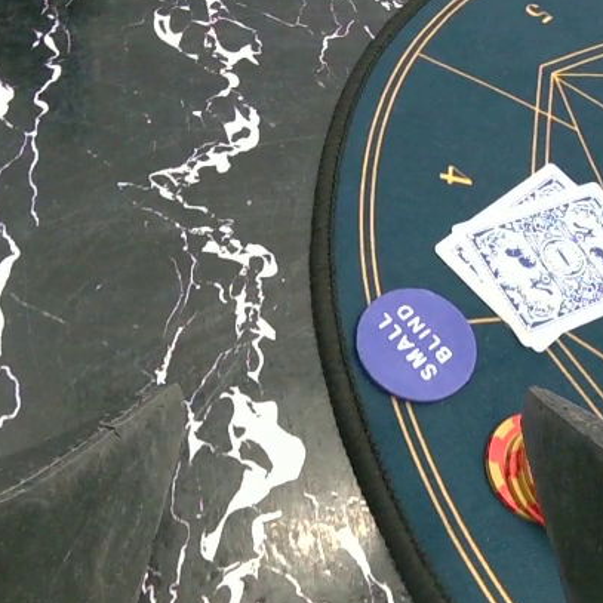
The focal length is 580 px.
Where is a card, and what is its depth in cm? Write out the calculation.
Pixel: (563, 258)
Endpoints: (537, 203), (595, 319)
Size in pixels = √((595 - 537)² + (319 - 203)²) = 130 px
True size ≈ 6.2 cm
Distance = focal length × true size / size in pixels = 580 × 6.2 / 130 = 27.7 cm
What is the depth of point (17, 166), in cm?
23.9
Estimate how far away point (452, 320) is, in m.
0.23
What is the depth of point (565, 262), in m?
0.26
